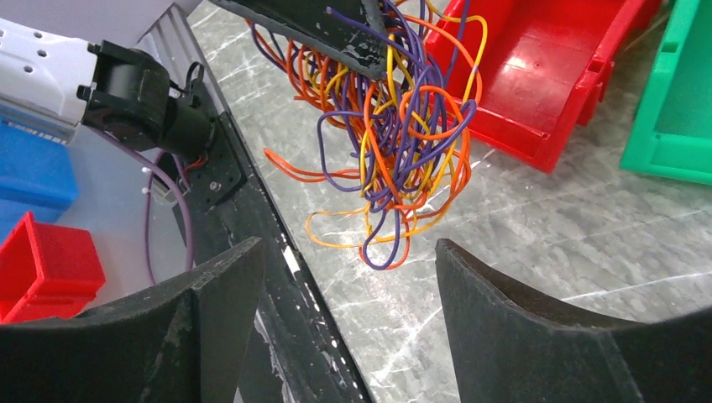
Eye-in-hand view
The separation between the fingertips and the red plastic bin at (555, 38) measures 11.3 in.
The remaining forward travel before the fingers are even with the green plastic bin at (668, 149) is 3.4 in.
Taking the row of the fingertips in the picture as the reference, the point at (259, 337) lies below it.
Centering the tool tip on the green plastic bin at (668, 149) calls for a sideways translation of 7.7 in right.
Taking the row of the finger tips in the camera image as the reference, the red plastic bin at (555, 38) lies above it.
